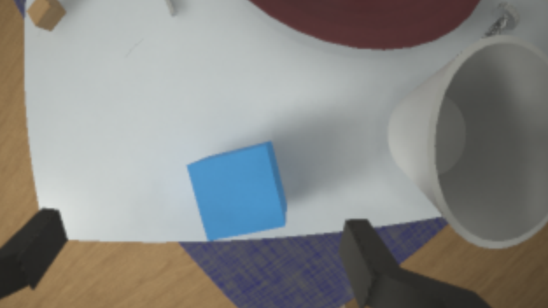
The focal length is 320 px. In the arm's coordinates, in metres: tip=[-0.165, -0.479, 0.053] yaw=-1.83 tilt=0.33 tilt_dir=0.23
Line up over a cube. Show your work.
Cube: at (238, 191)
Spot straight below the gripper: (226, 199)
Error right in the image ≈ 0.006 m
Error up in the image ≈ 0.004 m
Image right, in the arm's axes = (cos(yaw), sin(yaw)) = (cos(-1.83), sin(-1.83)) = (-0.256, -0.967)
Image up, in the arm's axes = (-sin(yaw), cos(yaw)) = (0.967, -0.256)
Move = error right * image right + error up * image up = 0.006 * (-0.256, -0.967) + 0.004 * (0.967, -0.256) = (0.002, -0.007) m
New position = tip + move = (-0.165, -0.479) + (0.002, -0.007) = (-0.163, -0.486) m
Distance to move = sqrt(0.002^2 + (-0.007)^2) = 0.007 m
Lined up already (within 0.02 m)? 0.007 < 0.02, so yes
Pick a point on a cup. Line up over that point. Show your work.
Cup: at (489, 140)
Spot straight below the gripper: (226, 199)
Error right in the image ≈ 0.149 m
Error up in the image ≈ 0.032 m
Image right, in the arm's axes = (cos(yaw), sin(yaw)) = (cos(-1.83), sin(-1.83)) = (-0.256, -0.967)
Image up, in the arm's axes = (-sin(yaw), cos(yaw)) = (0.967, -0.256)
Move = error right * image right + error up * image up = 0.149 * (-0.256, -0.967) + 0.032 * (0.967, -0.256) = (-0.007, -0.152) m
New position = tip + move = (-0.165, -0.479) + (-0.007, -0.152) = (-0.172, -0.631) m
Distance to move = sqrt((-0.007)^2 + (-0.152)^2) = 0.152 m
Lined up already (within 0.02 m)? 0.152 >= 0.02, so no
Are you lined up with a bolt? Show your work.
Bolt: at (505, 20)
Spot straight below the gripper: (226, 199)
Error right in the image ≈ 0.177 m
Error up in the image ≈ 0.112 m
Image right, in the arm's axes = (cos(yaw), sin(yaw)) = (cos(-1.83), sin(-1.83)) = (-0.256, -0.967)
Image up, in the arm's axes = (-sin(yaw), cos(yaw)) = (0.967, -0.256)
Move = error right * image right + error up * image up = 0.177 * (-0.256, -0.967) + 0.112 * (0.967, -0.256) = (0.063, -0.200) m
New position = tip + move = (-0.165, -0.479) + (0.063, -0.200) = (-0.102, -0.679) m
Distance to move = sqrt(0.063^2 + (-0.200)^2) = 0.210 m
Lined up (within 0.02 m)? 0.210 >= 0.02, so no
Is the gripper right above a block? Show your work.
Block: at (46, 11)
Spot straight below the gripper: (226, 199)
Error right in the image ≈ -0.144 m
Error up in the image ≈ 0.120 m
Image right, in the arm's axes = (cos(yaw), sin(yaw)) = (cos(-1.83), sin(-1.83)) = (-0.256, -0.967)
Image up, in the arm's axes = (-sin(yaw), cos(yaw)) = (0.967, -0.256)
Move = error right * image right + error up * image up = -0.144 * (-0.256, -0.967) + 0.120 * (0.967, -0.256) = (0.153, 0.109) m
New position = tip + move = (-0.165, -0.479) + (0.153, 0.109) = (-0.012, -0.370) m
Distance to move = sqrt(0.153^2 + 0.109^2) = 0.188 m
Lined up (within 0.02 m)? 0.188 >= 0.02, so no
